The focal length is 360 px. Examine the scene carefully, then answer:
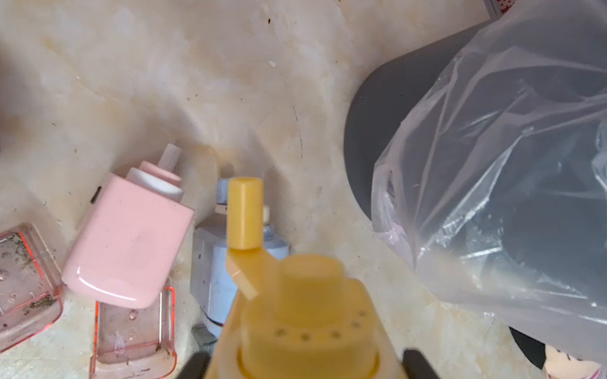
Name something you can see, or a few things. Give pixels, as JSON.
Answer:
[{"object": "yellow pencil sharpener", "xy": [307, 350]}]

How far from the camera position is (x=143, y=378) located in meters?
0.29

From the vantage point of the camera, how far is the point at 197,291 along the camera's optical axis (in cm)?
29.5

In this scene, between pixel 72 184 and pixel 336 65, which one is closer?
pixel 72 184

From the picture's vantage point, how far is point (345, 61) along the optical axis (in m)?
0.37

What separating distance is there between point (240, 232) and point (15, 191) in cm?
22.3

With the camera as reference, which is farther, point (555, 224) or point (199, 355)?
point (555, 224)

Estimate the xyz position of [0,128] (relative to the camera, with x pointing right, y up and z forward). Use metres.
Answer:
(-0.199, 0.039, 0.238)

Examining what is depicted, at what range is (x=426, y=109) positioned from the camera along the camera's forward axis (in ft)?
0.76

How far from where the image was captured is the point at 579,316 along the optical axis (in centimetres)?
17.4

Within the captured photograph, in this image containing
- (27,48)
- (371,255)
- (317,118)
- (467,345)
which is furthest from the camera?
(467,345)

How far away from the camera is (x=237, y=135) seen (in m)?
0.32

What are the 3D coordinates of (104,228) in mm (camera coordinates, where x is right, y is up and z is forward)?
(-110, -20, 204)

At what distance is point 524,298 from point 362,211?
0.21 metres

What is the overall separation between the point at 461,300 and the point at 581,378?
0.46 meters

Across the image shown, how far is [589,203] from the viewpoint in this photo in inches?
6.02

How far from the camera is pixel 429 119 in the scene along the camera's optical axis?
224 mm

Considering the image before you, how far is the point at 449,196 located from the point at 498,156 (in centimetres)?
3.0
